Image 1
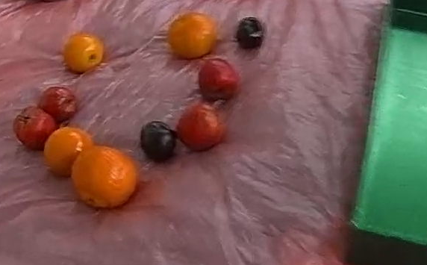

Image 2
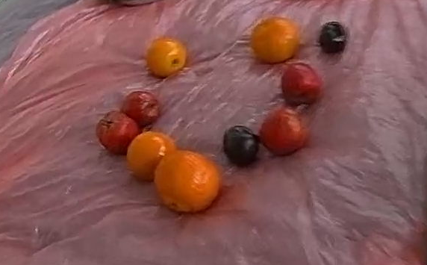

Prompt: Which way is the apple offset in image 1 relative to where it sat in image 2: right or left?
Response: Left.

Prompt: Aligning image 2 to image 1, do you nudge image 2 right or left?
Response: Left.

